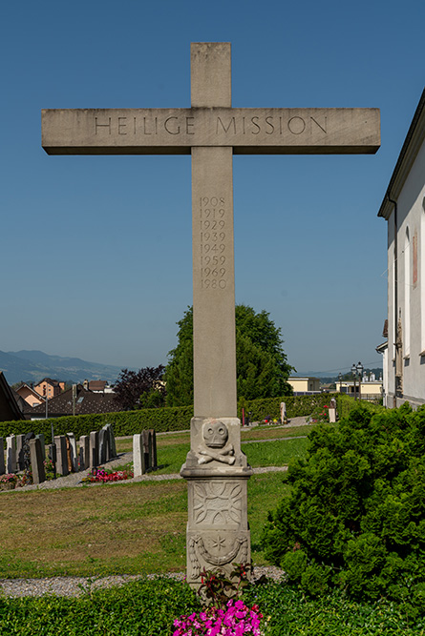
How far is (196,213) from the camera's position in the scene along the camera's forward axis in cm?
567

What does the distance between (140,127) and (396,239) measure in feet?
79.8

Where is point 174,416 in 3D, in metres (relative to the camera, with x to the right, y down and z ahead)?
(-2.64, 6.80, 40.09)

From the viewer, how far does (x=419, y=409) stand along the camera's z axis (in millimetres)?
5922

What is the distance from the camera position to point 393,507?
491 cm

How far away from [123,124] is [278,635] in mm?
4863

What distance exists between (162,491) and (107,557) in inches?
227

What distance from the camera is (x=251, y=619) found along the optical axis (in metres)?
4.59

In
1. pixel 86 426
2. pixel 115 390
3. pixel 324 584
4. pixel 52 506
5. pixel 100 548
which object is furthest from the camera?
pixel 115 390

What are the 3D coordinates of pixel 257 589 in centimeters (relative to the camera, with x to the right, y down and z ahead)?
(40, 241, 514)

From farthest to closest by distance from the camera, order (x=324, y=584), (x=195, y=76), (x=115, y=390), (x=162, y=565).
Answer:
(x=115, y=390) → (x=162, y=565) → (x=195, y=76) → (x=324, y=584)

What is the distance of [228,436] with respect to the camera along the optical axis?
18.0ft

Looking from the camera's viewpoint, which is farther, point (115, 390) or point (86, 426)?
point (115, 390)

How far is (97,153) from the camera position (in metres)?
6.09

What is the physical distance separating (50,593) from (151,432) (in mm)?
12327

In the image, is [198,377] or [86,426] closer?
[198,377]

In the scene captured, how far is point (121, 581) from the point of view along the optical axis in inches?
259

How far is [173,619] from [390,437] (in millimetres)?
2529

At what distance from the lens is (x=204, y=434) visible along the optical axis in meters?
5.48

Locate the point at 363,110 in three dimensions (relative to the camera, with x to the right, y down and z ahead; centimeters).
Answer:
(153, -211, 589)

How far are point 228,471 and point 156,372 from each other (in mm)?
55364

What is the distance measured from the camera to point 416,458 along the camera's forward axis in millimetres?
5359

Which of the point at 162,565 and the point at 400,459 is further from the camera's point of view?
the point at 162,565
